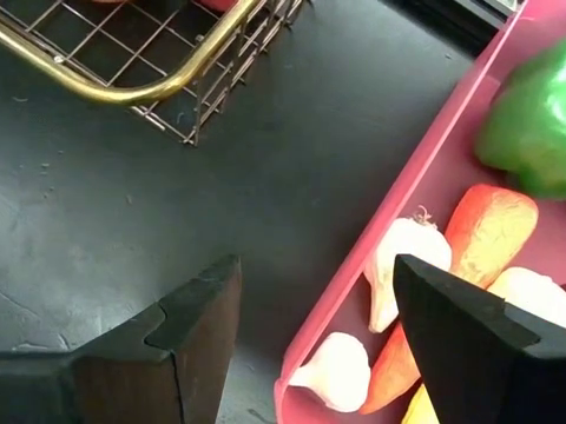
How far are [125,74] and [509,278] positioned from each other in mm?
243

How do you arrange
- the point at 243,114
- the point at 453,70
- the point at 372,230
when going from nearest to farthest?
the point at 372,230 < the point at 243,114 < the point at 453,70

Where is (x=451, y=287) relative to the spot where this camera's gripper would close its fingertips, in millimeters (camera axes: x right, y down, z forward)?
(23, -2, -28)

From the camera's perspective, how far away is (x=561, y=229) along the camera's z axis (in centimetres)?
23.8

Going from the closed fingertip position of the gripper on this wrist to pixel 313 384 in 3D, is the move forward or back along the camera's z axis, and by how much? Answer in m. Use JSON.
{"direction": "forward", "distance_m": 0.071}

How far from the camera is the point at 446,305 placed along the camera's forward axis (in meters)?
0.077

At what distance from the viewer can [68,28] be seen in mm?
231

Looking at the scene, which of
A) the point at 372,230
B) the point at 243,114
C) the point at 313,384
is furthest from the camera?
the point at 243,114

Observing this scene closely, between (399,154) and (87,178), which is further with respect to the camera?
(399,154)

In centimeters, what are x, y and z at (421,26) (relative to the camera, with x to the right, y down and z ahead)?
(9.6, -12.8, 26.1)

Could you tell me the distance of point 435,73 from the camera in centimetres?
25.6

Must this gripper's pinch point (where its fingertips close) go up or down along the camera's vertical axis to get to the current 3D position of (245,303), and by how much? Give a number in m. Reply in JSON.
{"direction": "down", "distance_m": 0.033}

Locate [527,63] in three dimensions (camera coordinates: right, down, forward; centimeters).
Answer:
(13.0, -7.9, 20.0)

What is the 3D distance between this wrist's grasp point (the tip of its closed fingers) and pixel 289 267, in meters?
0.114

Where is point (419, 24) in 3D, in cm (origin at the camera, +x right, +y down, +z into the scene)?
(9.4, -13.0, 26.1)

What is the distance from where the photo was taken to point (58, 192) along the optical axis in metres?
0.214

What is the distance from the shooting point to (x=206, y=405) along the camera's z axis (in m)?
0.077

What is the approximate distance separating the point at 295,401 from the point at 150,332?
0.150 metres

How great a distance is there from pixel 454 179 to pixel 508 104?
0.055 m

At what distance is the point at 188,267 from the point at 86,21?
162 mm

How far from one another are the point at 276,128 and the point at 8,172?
152 mm

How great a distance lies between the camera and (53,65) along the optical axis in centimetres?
9.9

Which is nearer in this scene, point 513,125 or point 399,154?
point 513,125

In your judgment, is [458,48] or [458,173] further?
[458,48]

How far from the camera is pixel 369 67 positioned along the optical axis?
0.824 feet

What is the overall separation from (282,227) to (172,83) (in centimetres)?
13.4

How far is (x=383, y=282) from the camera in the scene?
19.7 cm
